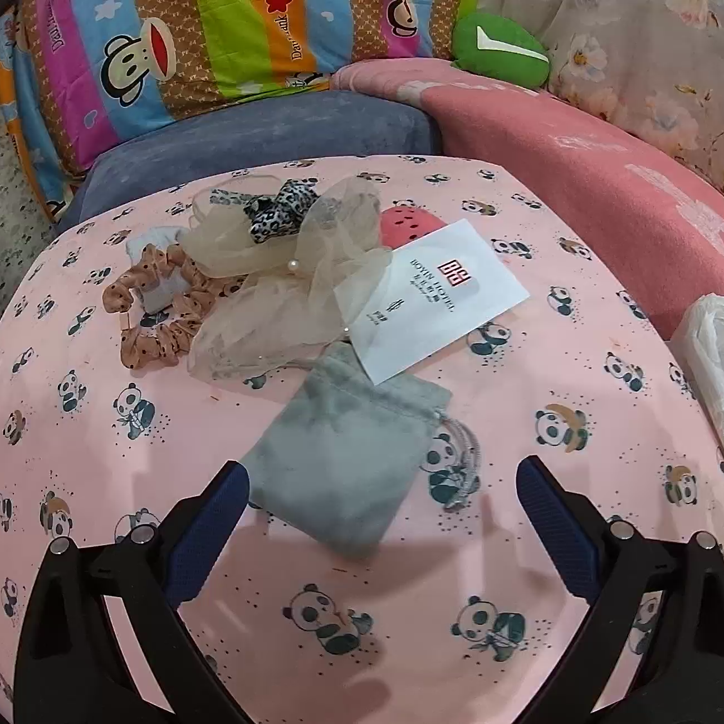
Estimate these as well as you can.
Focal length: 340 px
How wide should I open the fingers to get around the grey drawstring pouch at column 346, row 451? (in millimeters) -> About 74 millimeters
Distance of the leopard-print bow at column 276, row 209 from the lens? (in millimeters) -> About 154 millimeters
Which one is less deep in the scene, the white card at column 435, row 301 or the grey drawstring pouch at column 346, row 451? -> The grey drawstring pouch
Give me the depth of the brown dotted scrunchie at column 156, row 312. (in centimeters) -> About 20.7 centimeters
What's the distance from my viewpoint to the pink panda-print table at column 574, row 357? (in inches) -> About 7.9 inches
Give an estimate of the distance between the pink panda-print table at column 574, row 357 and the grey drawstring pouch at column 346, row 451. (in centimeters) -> About 15.7 centimeters
